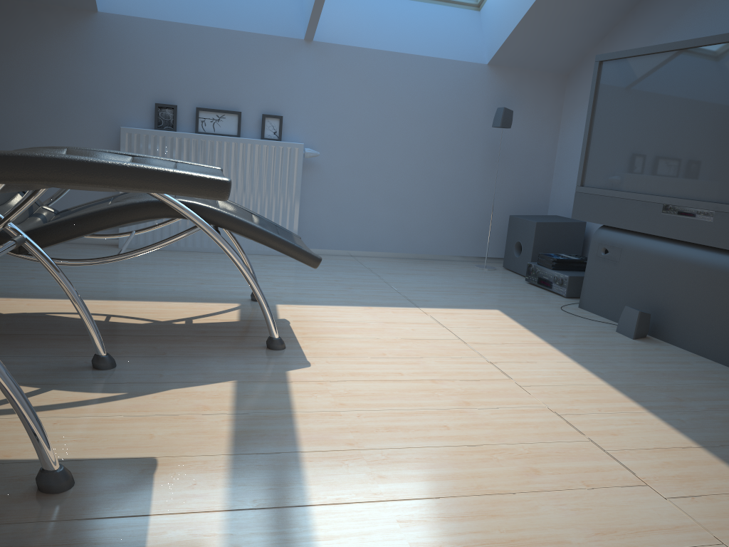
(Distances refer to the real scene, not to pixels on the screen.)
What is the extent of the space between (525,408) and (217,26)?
11.0 ft

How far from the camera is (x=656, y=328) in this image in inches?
123

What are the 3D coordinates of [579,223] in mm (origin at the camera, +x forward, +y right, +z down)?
(4483, 1529, -351)

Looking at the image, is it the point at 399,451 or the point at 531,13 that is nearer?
the point at 399,451

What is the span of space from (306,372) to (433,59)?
3.15 meters

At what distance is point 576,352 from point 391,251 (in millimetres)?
2258

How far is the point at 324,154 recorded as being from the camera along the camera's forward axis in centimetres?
457

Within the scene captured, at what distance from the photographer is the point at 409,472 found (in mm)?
1584

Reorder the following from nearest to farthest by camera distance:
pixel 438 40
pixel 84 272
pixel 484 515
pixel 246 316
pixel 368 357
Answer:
1. pixel 484 515
2. pixel 368 357
3. pixel 246 316
4. pixel 84 272
5. pixel 438 40

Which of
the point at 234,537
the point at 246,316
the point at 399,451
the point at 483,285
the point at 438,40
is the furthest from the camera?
the point at 438,40

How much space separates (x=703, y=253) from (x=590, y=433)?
146cm

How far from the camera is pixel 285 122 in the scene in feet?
14.6

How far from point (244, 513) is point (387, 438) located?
527 mm

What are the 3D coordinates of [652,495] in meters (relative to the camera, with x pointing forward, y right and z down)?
(1.58, 0.72, 0.55)

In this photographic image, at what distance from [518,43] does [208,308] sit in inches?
118

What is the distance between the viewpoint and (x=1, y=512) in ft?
4.18

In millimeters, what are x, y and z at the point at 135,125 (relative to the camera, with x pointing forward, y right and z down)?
(4211, -1527, -985)

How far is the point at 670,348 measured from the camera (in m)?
2.97

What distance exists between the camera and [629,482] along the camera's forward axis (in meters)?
1.64

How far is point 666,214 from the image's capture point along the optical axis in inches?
124

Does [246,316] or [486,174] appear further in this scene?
[486,174]

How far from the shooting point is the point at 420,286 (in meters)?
3.88

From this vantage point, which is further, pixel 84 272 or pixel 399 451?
pixel 84 272
